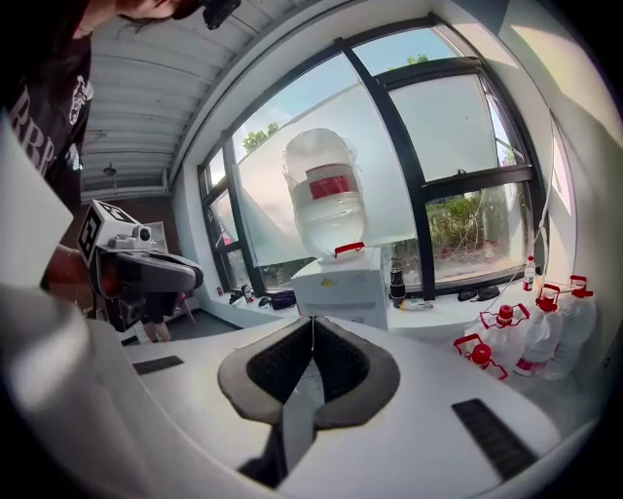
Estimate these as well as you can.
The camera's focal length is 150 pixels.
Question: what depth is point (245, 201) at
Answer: 5.3ft.

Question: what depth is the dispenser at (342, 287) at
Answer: 1.4ft.

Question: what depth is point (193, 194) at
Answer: 6.5ft.

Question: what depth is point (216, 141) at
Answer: 5.5ft.

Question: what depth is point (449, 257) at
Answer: 2.7ft.

